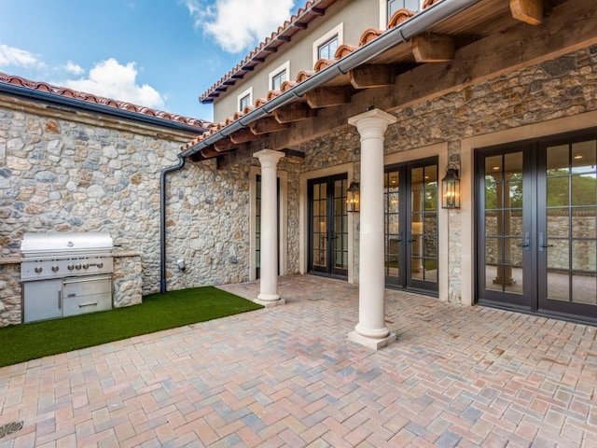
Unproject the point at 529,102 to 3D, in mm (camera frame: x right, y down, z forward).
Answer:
(3367, -1775, 4117)

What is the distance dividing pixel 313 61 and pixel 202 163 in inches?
139

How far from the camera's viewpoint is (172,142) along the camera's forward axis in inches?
222

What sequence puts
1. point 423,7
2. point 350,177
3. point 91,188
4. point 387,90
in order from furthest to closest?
point 350,177 > point 91,188 > point 387,90 > point 423,7

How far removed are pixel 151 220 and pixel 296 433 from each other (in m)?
4.77

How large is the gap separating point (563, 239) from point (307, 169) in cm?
539

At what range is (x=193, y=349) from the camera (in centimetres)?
310

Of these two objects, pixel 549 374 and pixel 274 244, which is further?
pixel 274 244

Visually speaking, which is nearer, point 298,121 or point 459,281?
point 298,121

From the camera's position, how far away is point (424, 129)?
206 inches

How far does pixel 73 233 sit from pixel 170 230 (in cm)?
153

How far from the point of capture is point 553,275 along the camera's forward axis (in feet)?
13.3

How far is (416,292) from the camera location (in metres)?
5.47

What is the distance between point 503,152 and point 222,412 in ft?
17.0

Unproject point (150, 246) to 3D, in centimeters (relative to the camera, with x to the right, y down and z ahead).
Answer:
(-284, 44, 541)

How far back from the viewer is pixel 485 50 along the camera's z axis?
237cm

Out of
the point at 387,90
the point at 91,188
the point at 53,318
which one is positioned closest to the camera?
the point at 387,90

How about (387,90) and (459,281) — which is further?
(459,281)

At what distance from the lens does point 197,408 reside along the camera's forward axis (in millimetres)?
2115

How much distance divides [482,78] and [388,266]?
4.18 metres

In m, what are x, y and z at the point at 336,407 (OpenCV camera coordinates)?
(0.28, 1.37, 2.11)

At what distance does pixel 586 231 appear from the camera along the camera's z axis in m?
3.84

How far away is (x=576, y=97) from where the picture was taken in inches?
147
